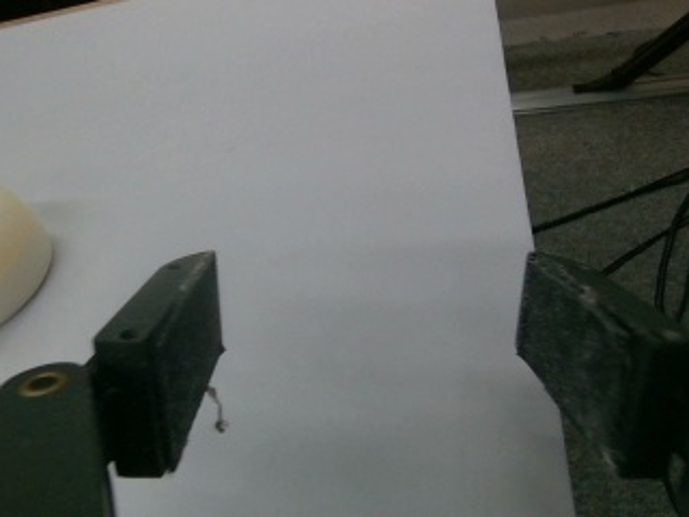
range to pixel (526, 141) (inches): 45.6
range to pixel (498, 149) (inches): 6.9
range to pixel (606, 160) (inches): 41.6
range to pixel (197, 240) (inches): 7.0
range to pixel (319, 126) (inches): 8.2
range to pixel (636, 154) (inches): 41.2
